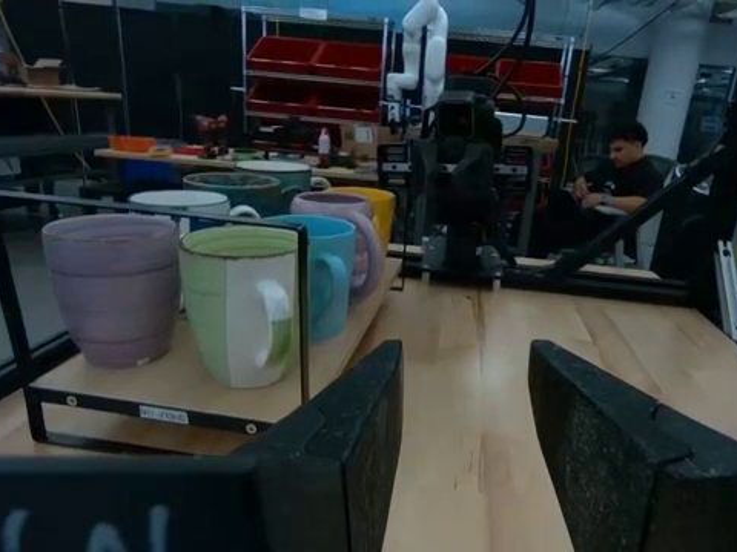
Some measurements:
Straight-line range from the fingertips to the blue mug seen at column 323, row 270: 30 cm.
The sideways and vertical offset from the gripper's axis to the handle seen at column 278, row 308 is 11 cm left and 7 cm down.
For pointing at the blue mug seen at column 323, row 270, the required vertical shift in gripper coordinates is down.
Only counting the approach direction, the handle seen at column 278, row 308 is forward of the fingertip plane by 19 cm.
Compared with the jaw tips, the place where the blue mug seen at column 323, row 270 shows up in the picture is higher.
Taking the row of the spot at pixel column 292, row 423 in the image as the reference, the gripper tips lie above it.
